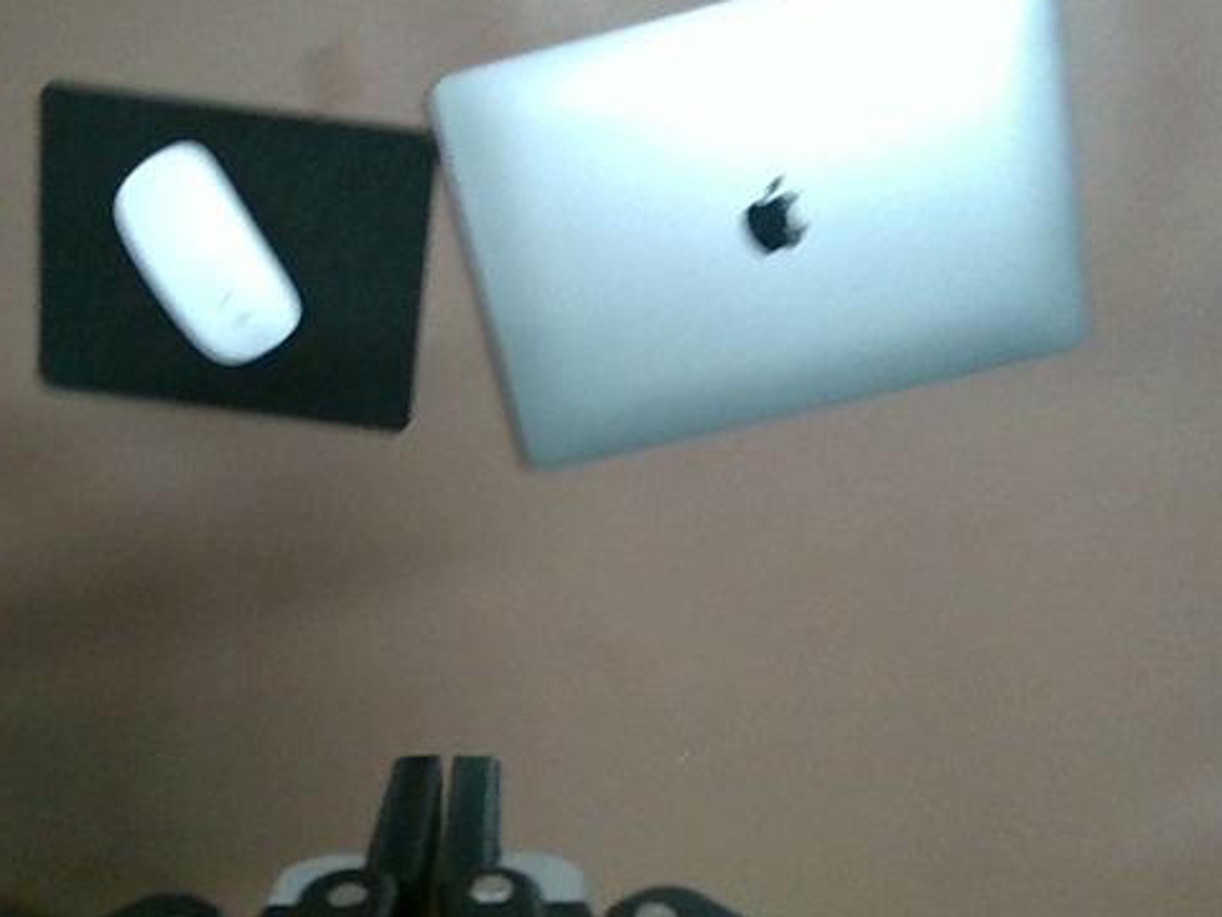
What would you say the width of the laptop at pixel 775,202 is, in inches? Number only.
8.3

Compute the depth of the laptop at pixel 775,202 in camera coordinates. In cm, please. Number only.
50.2

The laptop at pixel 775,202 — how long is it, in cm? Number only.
30.6

